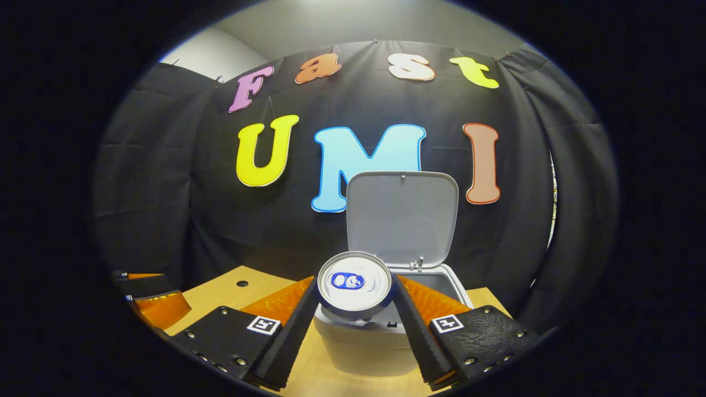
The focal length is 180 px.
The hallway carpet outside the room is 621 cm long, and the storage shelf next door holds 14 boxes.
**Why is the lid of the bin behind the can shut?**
It isn't shut; the lid is open.

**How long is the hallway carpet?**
621 cm

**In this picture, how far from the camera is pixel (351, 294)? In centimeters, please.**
12.0

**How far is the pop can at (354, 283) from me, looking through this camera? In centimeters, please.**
12.6

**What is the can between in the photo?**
The can is between the two fingers of the gripper.

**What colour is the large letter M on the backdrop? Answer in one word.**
Blue

